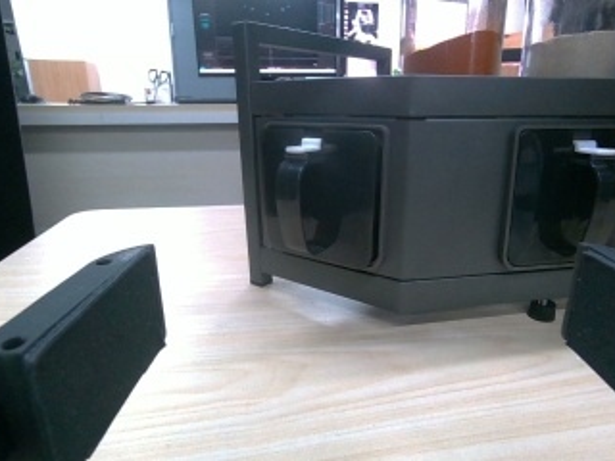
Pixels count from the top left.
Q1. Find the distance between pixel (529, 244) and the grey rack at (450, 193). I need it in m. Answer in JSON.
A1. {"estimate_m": 0.065}

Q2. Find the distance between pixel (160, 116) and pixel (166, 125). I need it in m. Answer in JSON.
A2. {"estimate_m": 0.040}

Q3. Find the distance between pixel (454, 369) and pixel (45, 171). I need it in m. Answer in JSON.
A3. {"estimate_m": 1.634}

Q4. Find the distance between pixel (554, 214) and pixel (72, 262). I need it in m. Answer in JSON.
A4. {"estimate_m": 0.387}

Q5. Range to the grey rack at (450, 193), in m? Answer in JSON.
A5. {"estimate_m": 0.242}

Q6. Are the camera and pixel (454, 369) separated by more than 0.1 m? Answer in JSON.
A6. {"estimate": true}

